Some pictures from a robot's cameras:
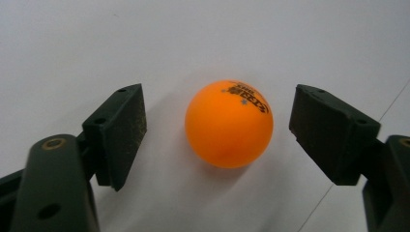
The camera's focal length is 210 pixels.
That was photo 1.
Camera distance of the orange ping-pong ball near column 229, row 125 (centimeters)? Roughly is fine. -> 8 cm
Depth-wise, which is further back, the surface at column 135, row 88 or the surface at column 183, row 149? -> The surface at column 183, row 149
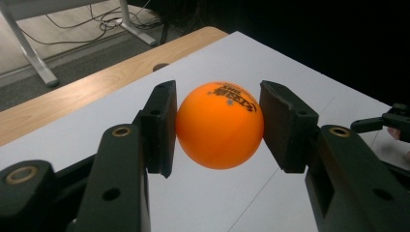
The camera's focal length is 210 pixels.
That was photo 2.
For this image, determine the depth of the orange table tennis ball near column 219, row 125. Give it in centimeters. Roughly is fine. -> 9 cm
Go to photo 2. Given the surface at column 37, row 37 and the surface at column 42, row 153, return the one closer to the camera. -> The surface at column 42, row 153
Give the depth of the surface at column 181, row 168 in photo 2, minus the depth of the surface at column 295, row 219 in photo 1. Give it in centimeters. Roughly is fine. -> 19 cm
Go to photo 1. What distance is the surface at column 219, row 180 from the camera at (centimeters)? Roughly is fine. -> 11 cm
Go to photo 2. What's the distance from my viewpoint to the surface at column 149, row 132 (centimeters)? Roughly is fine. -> 8 cm
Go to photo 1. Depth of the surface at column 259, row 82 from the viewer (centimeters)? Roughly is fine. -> 13 cm
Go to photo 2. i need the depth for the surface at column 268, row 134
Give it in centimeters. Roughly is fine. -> 10 cm
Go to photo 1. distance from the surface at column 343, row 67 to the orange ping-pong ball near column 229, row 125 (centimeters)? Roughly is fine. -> 12 cm
